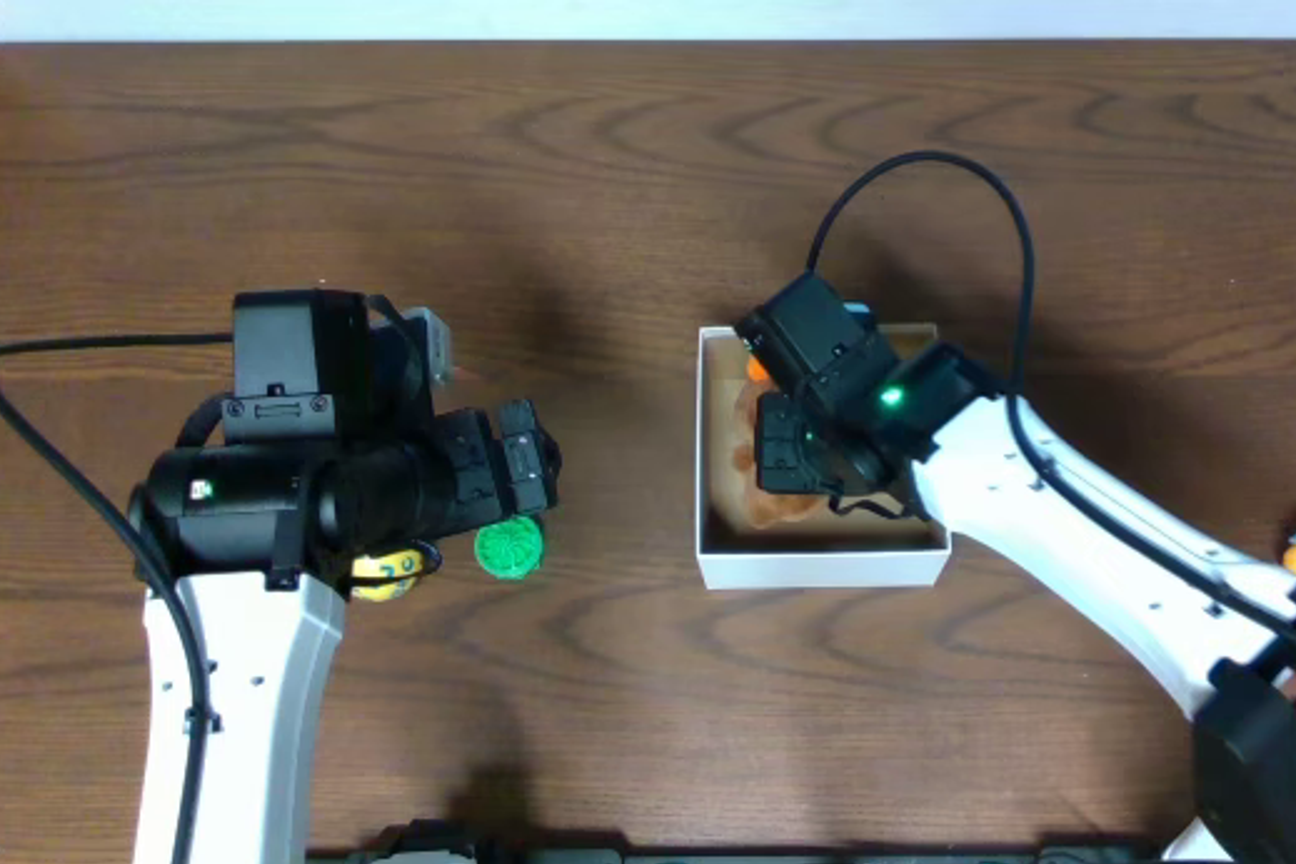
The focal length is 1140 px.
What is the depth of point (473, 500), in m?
0.627
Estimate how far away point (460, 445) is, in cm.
62.7
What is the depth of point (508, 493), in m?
0.644
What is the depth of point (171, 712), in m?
0.426
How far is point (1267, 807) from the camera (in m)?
0.437
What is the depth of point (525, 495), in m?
0.642
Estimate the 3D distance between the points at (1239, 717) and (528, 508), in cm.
38.4
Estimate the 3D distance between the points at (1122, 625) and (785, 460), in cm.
29.2
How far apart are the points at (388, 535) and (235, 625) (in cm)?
14.9
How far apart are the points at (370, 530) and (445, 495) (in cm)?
11.0
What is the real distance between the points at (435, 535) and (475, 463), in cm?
4.8
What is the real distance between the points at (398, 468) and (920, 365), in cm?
27.1
